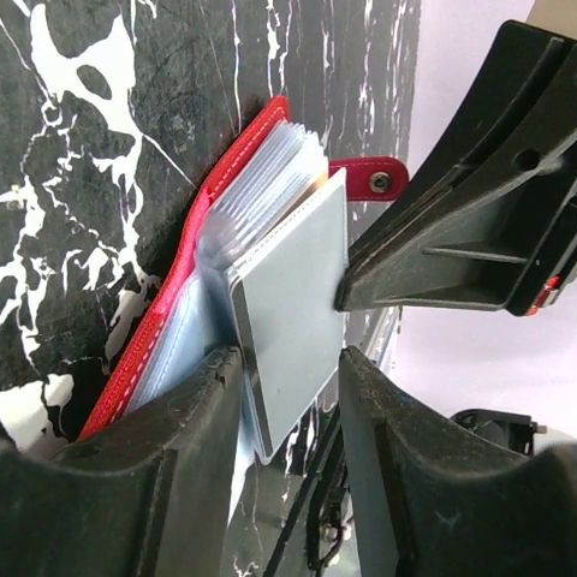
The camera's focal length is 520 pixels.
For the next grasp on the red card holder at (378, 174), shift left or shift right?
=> right
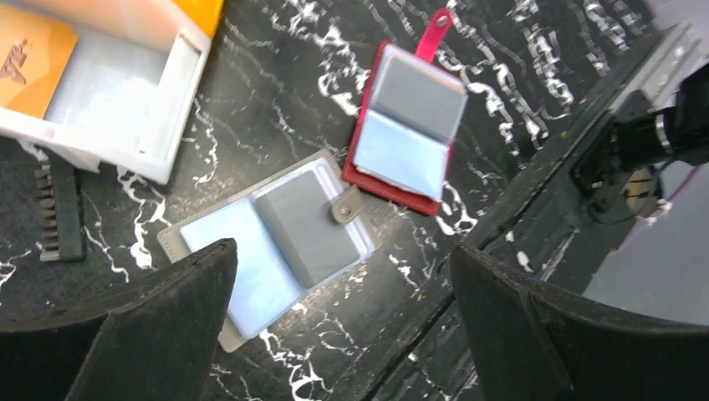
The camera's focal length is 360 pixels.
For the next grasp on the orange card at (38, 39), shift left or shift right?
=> left
